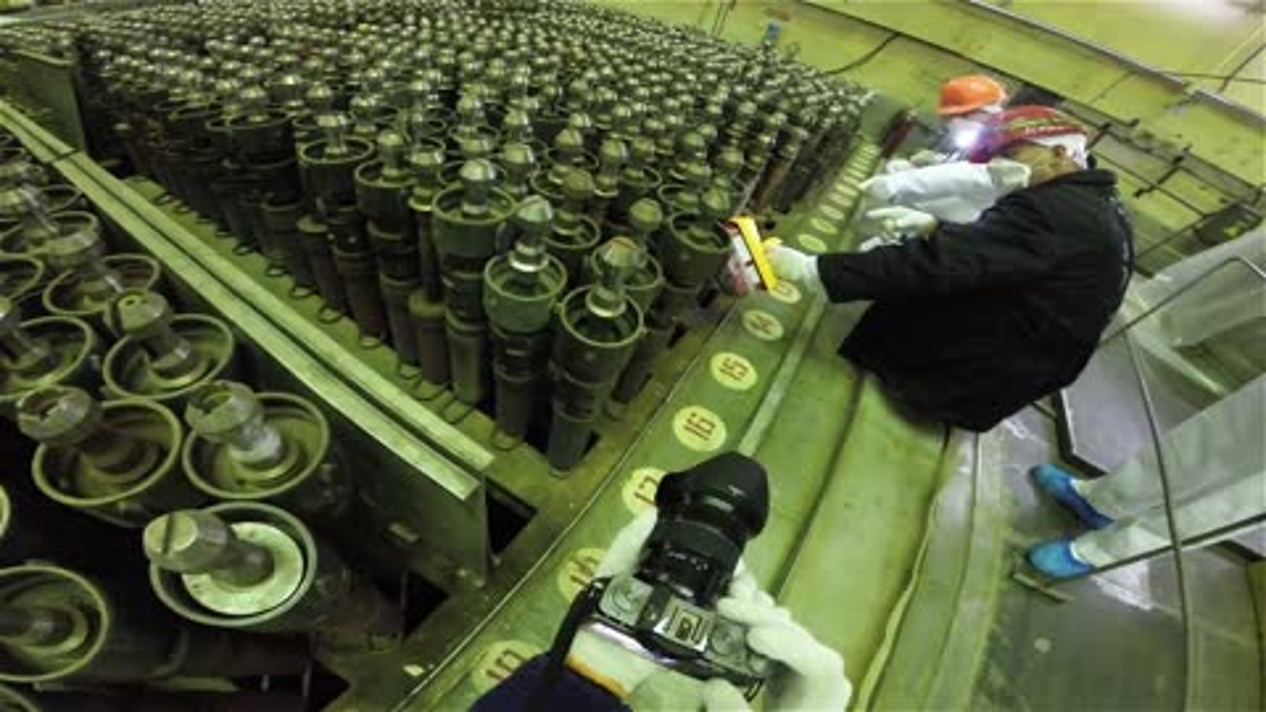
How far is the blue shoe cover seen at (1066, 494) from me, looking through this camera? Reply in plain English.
I'd estimate 1.88 m.

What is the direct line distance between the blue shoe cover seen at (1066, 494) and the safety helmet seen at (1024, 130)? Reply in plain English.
Somewhere around 1.04 m.

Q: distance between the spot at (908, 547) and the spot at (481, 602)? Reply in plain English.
Approximately 0.85 m.

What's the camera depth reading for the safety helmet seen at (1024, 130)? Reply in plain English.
About 1.56 m.

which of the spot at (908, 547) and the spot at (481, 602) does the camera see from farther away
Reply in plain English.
The spot at (908, 547), by depth.

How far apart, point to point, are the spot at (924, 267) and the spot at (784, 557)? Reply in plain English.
Somewhere around 0.69 m.

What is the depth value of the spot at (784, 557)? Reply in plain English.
Around 1.18 m.

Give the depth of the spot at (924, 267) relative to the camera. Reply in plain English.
1.40 m from the camera.

